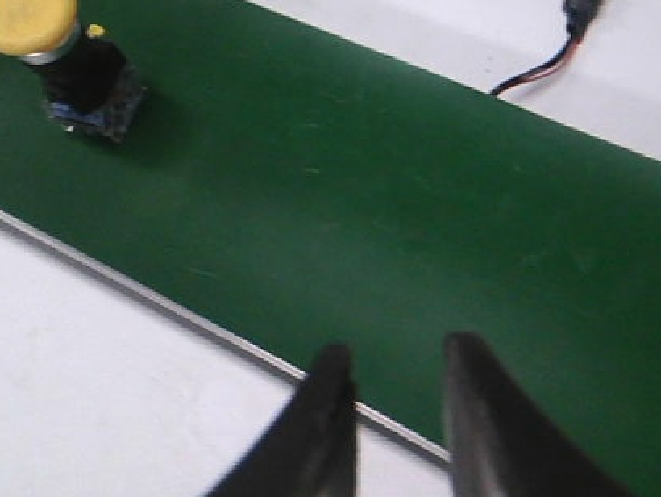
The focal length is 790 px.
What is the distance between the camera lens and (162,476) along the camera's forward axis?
0.383 meters

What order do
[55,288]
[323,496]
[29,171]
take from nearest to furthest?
[323,496], [29,171], [55,288]

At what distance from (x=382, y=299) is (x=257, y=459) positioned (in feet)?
0.780

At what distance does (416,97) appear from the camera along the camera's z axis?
352 millimetres

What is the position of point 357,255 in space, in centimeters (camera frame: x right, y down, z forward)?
(1.1, 0.3, 33.0)

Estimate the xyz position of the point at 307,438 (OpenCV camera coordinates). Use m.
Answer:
(-0.002, 0.020, 0.088)

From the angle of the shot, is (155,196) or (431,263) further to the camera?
(155,196)

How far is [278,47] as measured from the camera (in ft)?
1.227

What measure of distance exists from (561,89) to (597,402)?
0.191 metres

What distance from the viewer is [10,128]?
0.381m

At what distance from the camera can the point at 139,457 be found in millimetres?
388

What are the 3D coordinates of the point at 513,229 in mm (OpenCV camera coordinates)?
(76, -7, 322)

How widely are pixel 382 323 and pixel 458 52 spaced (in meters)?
0.191

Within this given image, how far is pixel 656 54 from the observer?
0.415m

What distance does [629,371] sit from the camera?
294 mm

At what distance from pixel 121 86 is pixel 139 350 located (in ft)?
0.427

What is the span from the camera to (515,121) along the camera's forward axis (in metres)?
0.338

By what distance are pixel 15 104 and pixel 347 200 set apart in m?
0.169

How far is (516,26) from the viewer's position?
43.6cm

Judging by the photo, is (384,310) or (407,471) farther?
(407,471)

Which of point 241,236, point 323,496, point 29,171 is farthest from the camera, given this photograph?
point 29,171

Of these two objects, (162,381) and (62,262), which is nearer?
(162,381)

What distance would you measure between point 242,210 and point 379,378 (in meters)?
0.095
